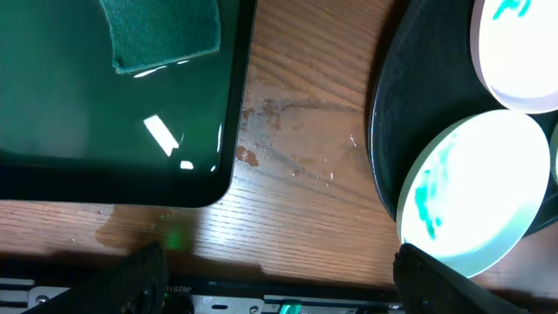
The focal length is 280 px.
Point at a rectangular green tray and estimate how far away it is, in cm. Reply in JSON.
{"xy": [105, 112], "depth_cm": 20.1}
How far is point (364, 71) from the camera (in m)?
0.233
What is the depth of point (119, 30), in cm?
16.1
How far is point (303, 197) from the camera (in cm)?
27.3
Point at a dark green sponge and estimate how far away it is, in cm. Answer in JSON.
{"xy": [161, 30], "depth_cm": 16.4}
